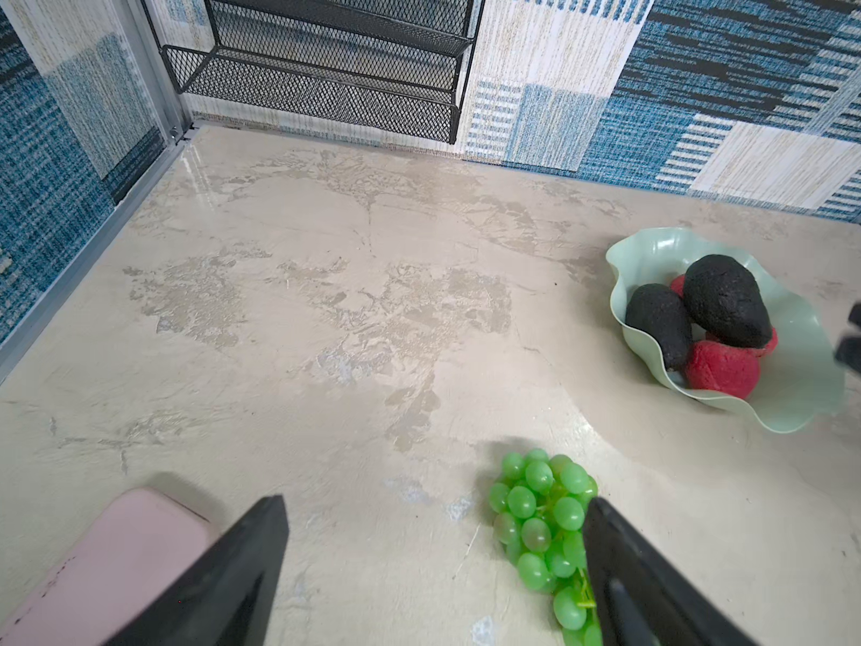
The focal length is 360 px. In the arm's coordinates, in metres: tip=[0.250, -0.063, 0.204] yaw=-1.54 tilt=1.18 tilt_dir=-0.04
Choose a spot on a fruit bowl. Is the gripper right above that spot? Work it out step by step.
Fruit bowl: at (798, 388)
Going straight down, the gripper lands at: (383, 595)
Error right in the picture: about 0.389 m
Error up in the picture: about 0.148 m
Picture right, in the arm's axes = (cos(yaw), sin(yaw)) = (cos(-1.54), sin(-1.54)) = (0.031, -1.000)
Picture up, in the arm's axes = (-sin(yaw), cos(yaw)) = (1.000, 0.031)
Move = error right * picture right + error up * picture up = 0.389 * (0.031, -1.000) + 0.148 * (1.000, 0.031) = (0.160, -0.384) m
New position = tip + move = (0.250, -0.063) + (0.160, -0.384) = (0.410, -0.447) m
Length of the move = sqrt(0.160^2 + (-0.384)^2) = 0.416 m
Lined up (within 0.02 m)? 0.416 >= 0.02, so no
